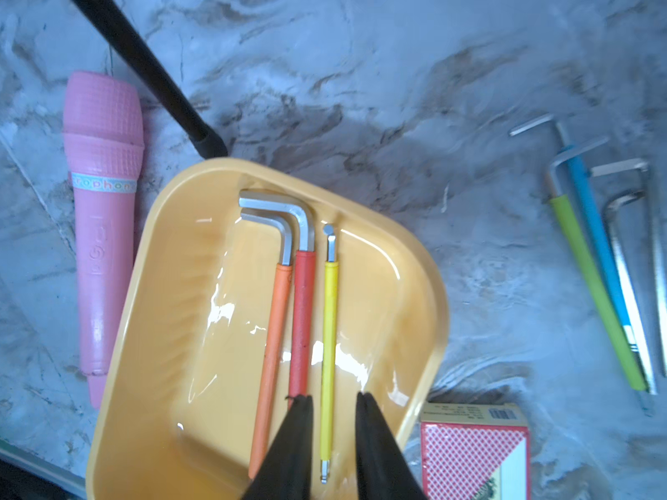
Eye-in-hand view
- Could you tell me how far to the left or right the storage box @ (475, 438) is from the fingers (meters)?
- Right: 0.087 meters
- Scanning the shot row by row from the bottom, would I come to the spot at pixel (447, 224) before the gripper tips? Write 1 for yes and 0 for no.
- 0
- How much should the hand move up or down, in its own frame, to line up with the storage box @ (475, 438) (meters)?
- Down: 0.090 meters
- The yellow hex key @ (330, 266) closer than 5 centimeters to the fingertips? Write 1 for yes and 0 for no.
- 0
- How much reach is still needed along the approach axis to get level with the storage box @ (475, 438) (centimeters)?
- About 4.6 centimeters
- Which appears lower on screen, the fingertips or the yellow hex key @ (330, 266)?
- The fingertips
